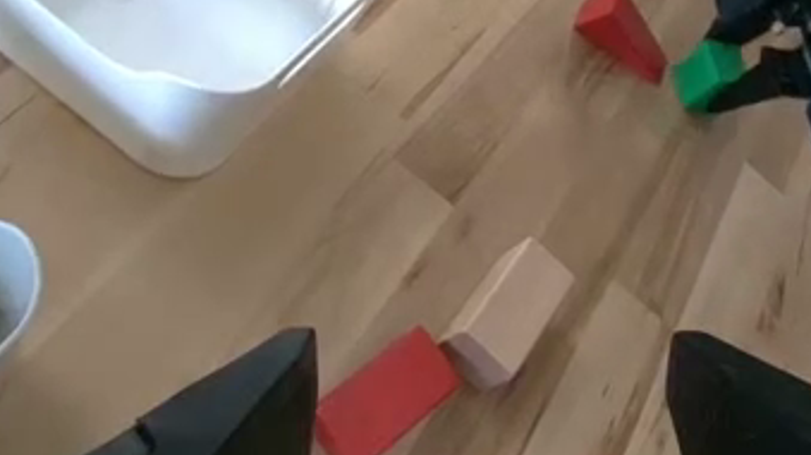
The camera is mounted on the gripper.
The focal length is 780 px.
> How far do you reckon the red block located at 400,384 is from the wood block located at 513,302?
60 mm
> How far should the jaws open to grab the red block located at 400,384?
30 mm
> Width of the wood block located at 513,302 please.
33 mm
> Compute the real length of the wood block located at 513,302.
66 mm
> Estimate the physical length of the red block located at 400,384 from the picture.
62 mm
